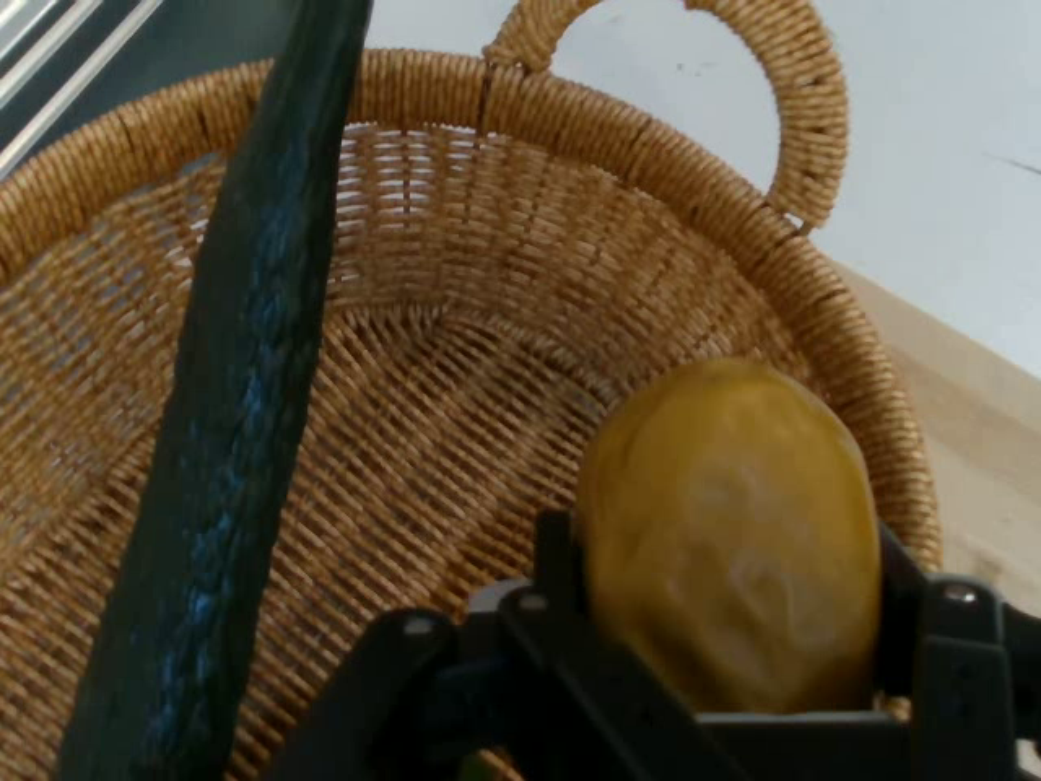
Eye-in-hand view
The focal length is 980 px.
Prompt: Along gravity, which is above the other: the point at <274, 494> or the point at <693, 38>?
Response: The point at <274, 494>.

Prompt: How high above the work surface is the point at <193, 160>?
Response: 6.1 centimetres.

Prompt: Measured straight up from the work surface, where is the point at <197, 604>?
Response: 6.0 centimetres.

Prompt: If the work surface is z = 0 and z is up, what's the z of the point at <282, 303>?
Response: 7.8 centimetres.

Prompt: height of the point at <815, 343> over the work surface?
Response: 6.5 centimetres.

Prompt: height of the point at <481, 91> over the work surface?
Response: 7.7 centimetres.

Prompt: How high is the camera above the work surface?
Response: 29.5 centimetres.

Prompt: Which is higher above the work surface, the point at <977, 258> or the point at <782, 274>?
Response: The point at <782, 274>.

